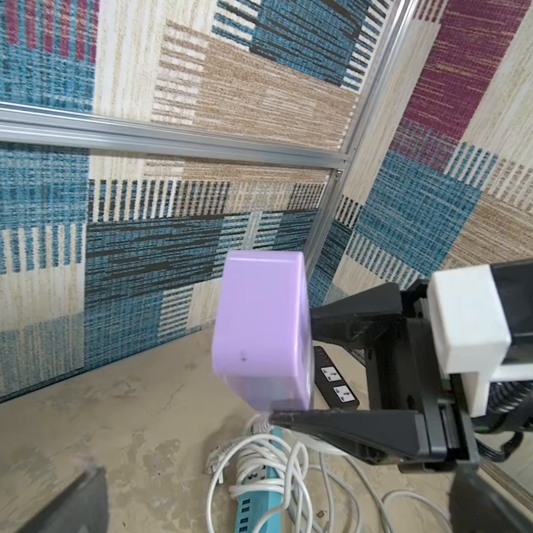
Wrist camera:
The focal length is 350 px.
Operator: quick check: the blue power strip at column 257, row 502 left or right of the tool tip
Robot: left
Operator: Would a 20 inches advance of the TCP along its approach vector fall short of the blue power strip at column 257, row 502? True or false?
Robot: false
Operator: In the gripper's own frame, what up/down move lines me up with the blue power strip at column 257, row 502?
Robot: down 14.0 inches
